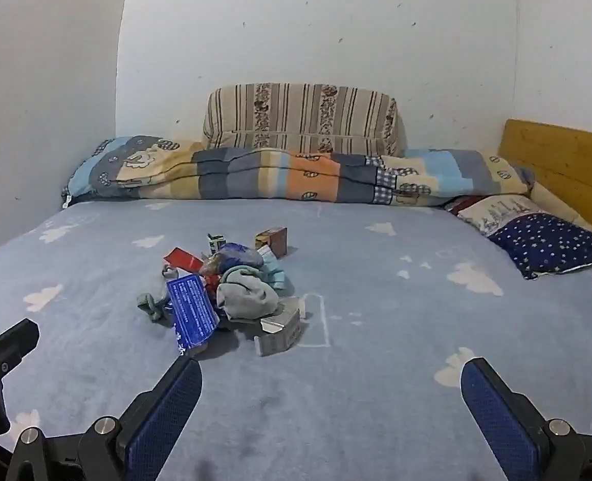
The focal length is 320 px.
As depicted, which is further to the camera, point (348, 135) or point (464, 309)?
point (348, 135)

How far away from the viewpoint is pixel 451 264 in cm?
60.3

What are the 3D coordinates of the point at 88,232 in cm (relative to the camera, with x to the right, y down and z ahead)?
(-58.3, -3.5, 73.6)

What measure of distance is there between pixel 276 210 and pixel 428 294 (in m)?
0.54

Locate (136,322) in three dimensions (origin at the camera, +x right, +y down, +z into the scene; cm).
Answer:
(-23.3, 11.2, 40.1)

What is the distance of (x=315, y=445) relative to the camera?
243 millimetres

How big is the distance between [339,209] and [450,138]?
2.507 feet

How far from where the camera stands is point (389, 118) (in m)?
1.12

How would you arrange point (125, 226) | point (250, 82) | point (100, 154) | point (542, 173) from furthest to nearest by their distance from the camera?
point (250, 82) → point (100, 154) → point (542, 173) → point (125, 226)

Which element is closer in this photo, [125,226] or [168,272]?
[168,272]

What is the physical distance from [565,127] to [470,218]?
23.40 inches

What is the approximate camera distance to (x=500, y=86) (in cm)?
115.1

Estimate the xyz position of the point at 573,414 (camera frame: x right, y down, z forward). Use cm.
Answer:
(33.4, 20.8, 22.1)

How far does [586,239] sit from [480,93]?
0.94m

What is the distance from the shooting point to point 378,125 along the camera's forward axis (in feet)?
3.65

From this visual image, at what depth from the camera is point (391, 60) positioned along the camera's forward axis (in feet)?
3.81

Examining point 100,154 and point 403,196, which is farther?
point 100,154

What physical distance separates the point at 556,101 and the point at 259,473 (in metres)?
1.50

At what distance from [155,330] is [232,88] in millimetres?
1054

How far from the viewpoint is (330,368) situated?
33.7cm

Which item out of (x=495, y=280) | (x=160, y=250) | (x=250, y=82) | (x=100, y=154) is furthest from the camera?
(x=250, y=82)

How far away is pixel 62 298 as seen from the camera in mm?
437

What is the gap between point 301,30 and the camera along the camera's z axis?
113.3 centimetres
